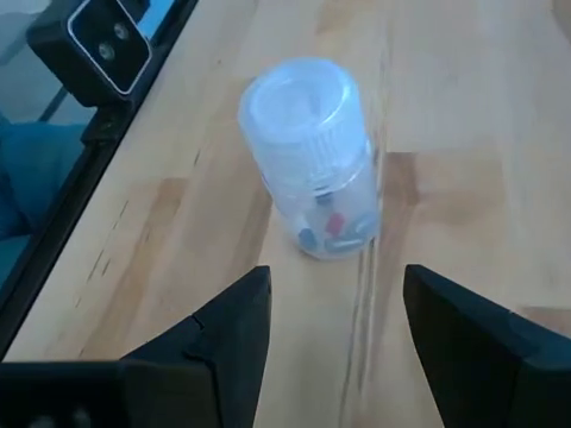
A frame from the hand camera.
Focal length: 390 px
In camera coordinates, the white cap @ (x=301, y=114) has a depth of 3.7 in.
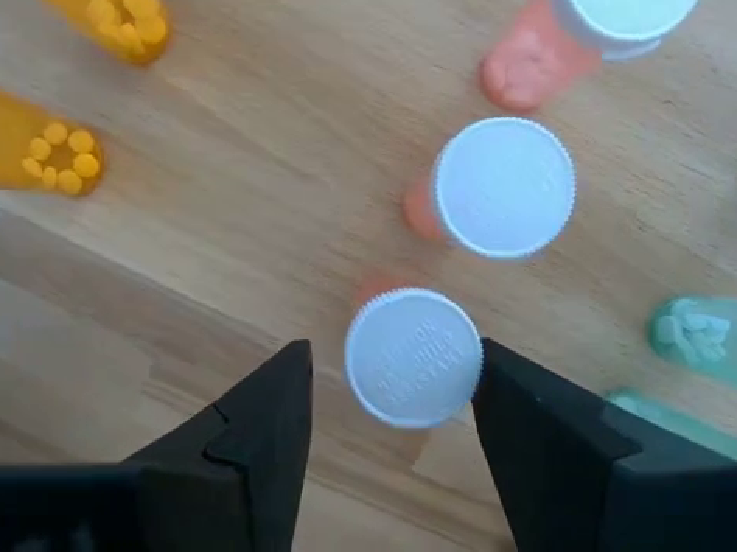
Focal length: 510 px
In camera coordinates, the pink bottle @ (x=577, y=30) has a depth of 3.7 in.
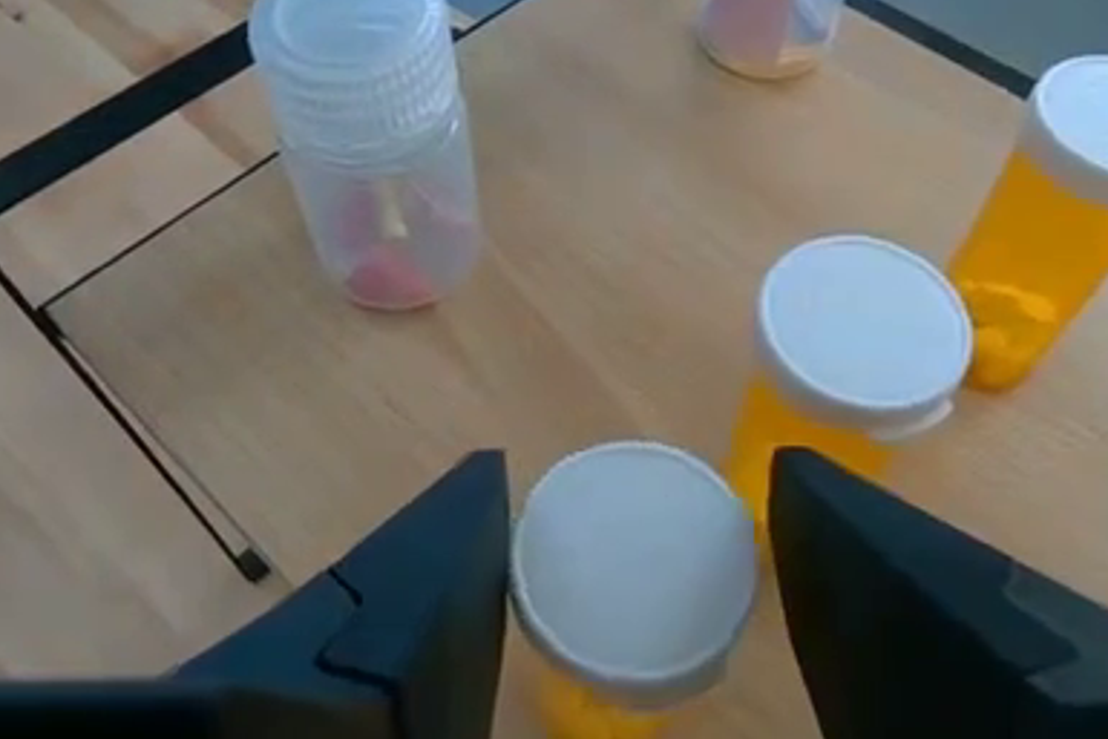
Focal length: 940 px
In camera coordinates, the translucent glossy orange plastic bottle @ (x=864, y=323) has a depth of 4.4 in.
